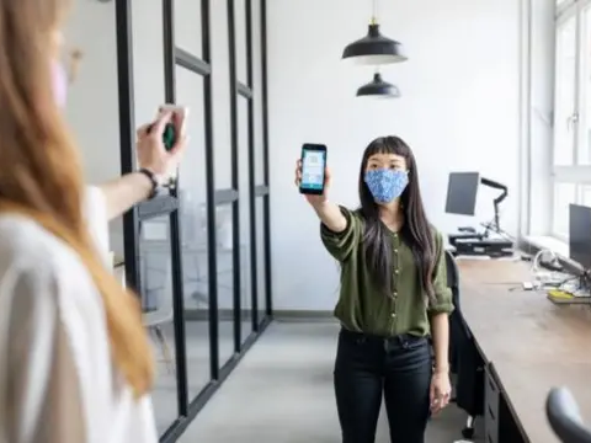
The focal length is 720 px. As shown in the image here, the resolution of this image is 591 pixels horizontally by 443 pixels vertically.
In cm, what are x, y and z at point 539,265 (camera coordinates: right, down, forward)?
(164, 29, 483)

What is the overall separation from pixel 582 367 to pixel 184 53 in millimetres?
2585

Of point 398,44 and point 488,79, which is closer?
point 398,44

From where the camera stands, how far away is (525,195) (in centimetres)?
619

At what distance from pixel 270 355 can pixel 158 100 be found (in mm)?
2402

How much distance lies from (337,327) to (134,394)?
5.52m

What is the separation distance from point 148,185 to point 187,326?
3.04 metres

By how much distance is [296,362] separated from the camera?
16.8 ft

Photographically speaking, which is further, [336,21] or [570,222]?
[336,21]

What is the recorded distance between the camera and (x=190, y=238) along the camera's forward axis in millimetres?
4319

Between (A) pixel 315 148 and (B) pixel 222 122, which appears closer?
(A) pixel 315 148

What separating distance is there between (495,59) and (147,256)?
394 centimetres

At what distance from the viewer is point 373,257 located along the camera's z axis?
7.57ft

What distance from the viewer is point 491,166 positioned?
6.23 metres

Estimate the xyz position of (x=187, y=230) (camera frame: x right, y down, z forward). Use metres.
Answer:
(-0.64, 0.05, 4.24)

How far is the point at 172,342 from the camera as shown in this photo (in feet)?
12.5

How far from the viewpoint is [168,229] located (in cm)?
366

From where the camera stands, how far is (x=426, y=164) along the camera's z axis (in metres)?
6.25

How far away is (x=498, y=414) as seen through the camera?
7.82 ft

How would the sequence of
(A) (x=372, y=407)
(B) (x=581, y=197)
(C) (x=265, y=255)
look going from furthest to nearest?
(C) (x=265, y=255) > (B) (x=581, y=197) > (A) (x=372, y=407)

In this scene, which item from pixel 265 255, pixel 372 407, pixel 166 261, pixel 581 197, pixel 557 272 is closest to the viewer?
pixel 372 407

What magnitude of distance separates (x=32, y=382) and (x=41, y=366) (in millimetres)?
15

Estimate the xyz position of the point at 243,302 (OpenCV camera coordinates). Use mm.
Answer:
(-414, 638, 5656)
